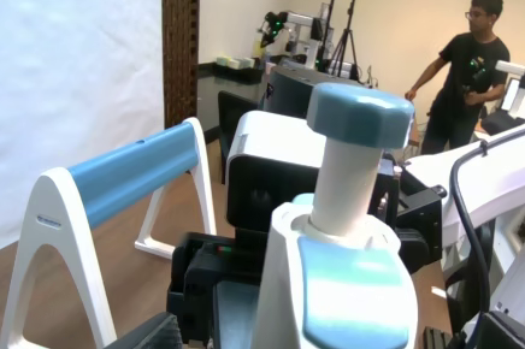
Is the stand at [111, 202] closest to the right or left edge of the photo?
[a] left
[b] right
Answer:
[a]
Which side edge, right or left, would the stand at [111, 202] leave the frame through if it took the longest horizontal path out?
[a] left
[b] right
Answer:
[b]
